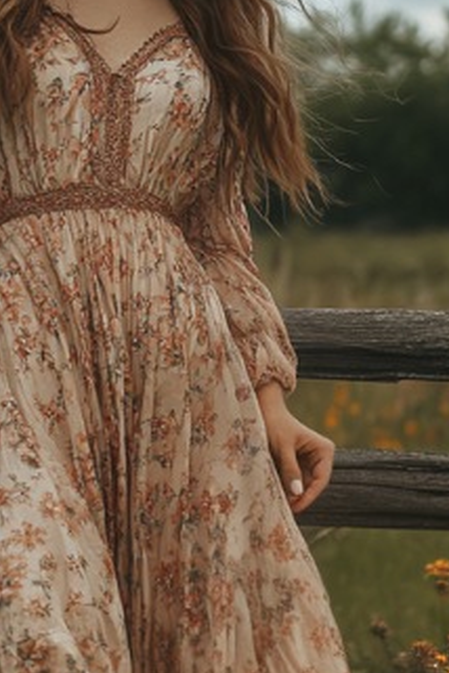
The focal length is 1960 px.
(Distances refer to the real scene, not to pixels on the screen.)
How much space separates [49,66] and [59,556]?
789 mm

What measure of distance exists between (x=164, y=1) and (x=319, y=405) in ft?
13.9

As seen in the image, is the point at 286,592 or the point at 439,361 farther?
the point at 439,361

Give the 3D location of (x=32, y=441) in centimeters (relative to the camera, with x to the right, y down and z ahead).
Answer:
(-27, 15, 279)

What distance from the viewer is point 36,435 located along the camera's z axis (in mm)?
2806

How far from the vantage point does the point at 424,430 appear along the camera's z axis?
22.2ft

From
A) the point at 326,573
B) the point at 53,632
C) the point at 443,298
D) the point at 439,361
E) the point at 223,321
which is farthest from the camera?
the point at 443,298

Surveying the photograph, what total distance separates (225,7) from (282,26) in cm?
15

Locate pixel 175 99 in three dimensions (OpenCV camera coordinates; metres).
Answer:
(-0.08, -0.37, 3.07)

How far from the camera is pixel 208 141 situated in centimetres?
319

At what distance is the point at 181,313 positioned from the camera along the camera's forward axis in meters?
3.00

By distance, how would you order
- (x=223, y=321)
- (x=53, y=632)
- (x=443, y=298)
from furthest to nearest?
(x=443, y=298) > (x=223, y=321) > (x=53, y=632)

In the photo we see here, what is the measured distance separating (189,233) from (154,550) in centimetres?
59

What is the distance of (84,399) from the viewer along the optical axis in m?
2.93

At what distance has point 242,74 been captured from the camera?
3197 millimetres

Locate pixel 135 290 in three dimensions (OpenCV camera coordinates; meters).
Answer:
(-0.14, -0.07, 2.98)

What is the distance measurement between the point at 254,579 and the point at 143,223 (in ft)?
1.89

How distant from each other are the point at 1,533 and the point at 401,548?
343 centimetres

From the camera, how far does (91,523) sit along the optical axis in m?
2.78

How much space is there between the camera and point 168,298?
118 inches

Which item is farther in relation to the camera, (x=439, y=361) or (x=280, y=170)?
(x=439, y=361)

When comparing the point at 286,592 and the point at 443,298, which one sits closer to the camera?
the point at 286,592

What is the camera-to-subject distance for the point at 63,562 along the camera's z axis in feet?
8.74
